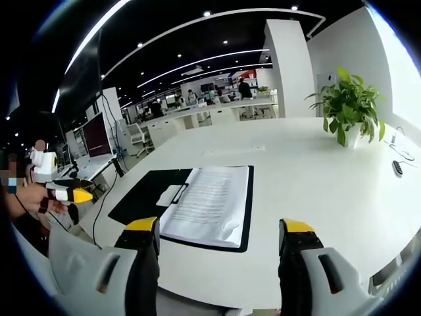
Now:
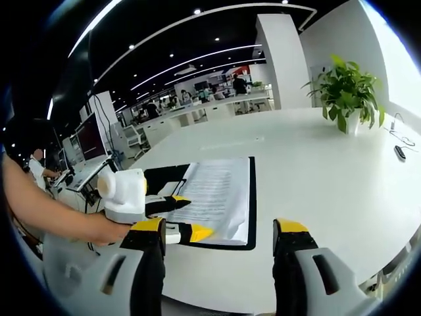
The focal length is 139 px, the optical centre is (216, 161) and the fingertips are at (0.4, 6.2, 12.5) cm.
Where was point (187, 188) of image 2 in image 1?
[189, 192]
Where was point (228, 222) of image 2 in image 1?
[224, 225]
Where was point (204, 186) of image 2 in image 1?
[205, 191]
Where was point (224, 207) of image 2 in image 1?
[222, 212]
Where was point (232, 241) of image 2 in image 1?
[226, 243]
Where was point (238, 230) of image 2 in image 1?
[232, 233]
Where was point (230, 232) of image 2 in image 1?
[225, 235]
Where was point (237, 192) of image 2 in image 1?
[234, 198]
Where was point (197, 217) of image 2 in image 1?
[196, 219]
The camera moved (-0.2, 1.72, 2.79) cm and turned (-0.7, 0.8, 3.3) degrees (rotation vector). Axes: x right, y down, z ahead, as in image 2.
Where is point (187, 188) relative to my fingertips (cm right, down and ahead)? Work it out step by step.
Same point in image 1: (189, 192)
Lens distortion: small
Corrected for the turn = (189, 192) rotated by (0.7, -0.8, -3.3) degrees = (189, 192)
Parallax in y = 192 - 188 = 4 px, too small to triangulate
Depth by eye ~ 37.9 cm
Right of the camera ~ -7.9 cm
Down from the camera ~ 7.7 cm
From the fingertips = (right, down, depth) - fingertips = (-7.9, 7.7, 37.9) - (0.4, 6.2, 12.5) = (-8.3, 1.5, 25.4) cm
Between the fingers? no
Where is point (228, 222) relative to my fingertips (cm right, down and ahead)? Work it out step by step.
Same point in image 1: (224, 225)
Lens distortion: small
Corrected for the turn = (224, 225) rotated by (0.7, -0.8, -3.3) degrees = (226, 222)
Parallax in x = 226 - 228 = -2 px, too small to triangulate
Depth by eye ~ 24.3 cm
Right of the camera ~ 2.3 cm
Down from the camera ~ 11.5 cm
From the fingertips = (right, down, depth) - fingertips = (2.3, 11.5, 24.3) - (0.4, 6.2, 12.5) = (1.9, 5.3, 11.8) cm
Between the fingers? no
